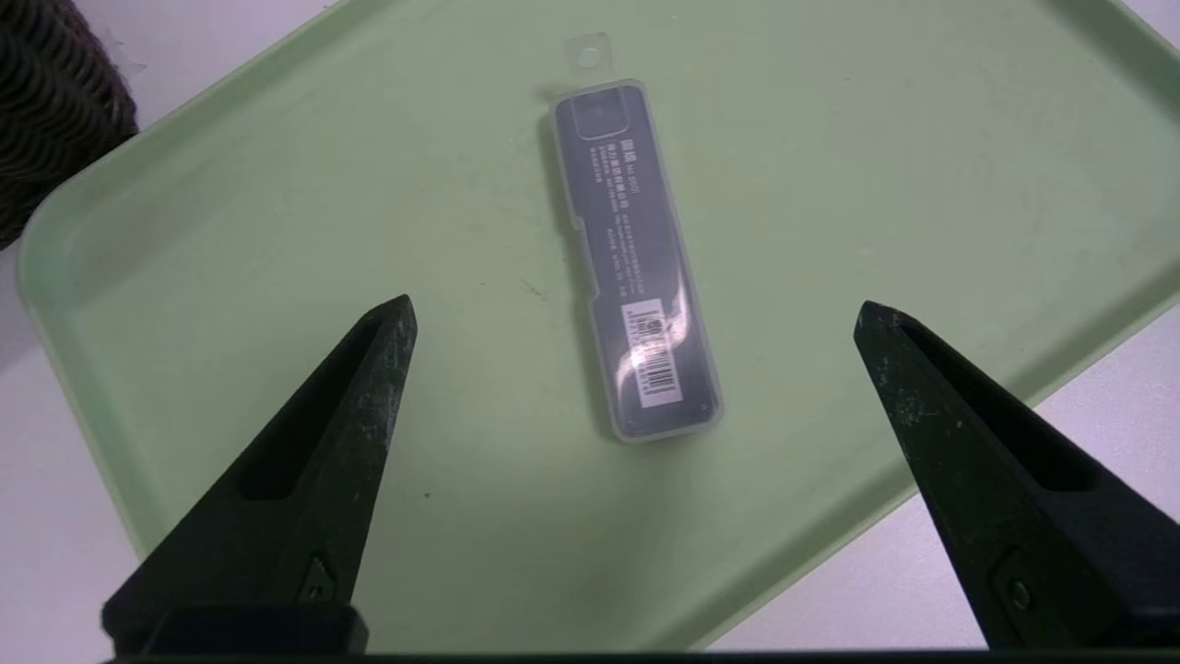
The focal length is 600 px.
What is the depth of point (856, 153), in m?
0.213
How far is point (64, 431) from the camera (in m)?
0.223
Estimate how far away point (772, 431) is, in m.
0.196
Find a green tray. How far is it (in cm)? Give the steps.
Location: (370, 185)
Edge pixels: (38, 326), (1143, 326)
Size in pixels = 1143 − 38 = 1105 px
Actual size ≈ 38.4 cm
Distance from the camera = focal length × actual size ÷ size in pixels = 600 × 38.4 ÷ 1105 = 20.9 cm
